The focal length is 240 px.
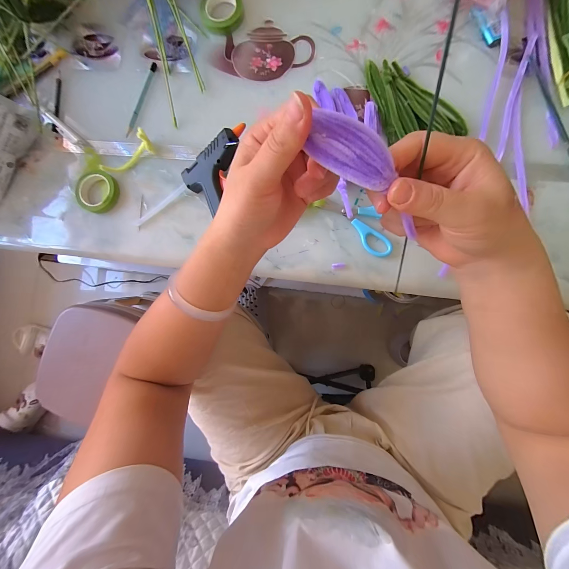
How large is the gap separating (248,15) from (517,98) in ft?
1.342

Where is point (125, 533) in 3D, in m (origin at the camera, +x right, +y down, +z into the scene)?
(-0.097, 0.152, 0.147)

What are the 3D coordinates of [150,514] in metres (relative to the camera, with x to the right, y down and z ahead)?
(-0.088, 0.150, 0.157)

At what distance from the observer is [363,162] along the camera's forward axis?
5.63 inches

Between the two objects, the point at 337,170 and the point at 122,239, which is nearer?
the point at 337,170

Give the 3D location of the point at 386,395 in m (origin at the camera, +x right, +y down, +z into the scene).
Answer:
(0.182, 0.200, 0.432)

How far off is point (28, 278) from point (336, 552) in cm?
114.0

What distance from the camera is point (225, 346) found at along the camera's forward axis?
0.349 m

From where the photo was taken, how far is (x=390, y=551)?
0.165 m

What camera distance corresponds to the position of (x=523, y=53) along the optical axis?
325mm

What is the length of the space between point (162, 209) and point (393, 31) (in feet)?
1.415

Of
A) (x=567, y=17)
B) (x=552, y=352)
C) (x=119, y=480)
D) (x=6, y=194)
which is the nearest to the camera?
(x=119, y=480)

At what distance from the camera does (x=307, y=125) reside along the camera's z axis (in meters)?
0.129

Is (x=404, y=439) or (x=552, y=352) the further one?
(x=404, y=439)

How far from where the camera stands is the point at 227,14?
37.7 cm

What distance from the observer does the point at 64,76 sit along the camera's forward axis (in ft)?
1.309

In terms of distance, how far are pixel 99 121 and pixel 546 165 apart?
646 millimetres

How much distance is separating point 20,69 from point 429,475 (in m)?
0.894

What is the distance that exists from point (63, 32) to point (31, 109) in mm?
152

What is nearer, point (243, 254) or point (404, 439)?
point (243, 254)

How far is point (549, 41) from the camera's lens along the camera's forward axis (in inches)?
12.68

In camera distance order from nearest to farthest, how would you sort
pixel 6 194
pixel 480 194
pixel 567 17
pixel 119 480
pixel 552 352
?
pixel 480 194
pixel 119 480
pixel 552 352
pixel 567 17
pixel 6 194

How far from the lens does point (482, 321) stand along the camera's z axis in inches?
8.57
